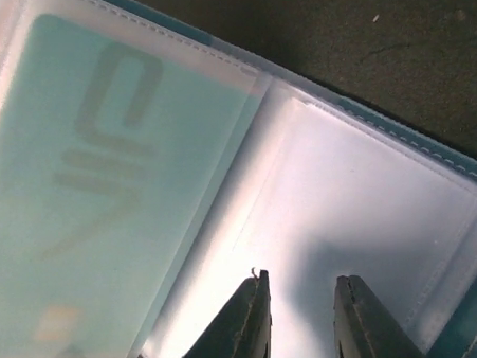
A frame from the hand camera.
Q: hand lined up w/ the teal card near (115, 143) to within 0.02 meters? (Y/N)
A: N
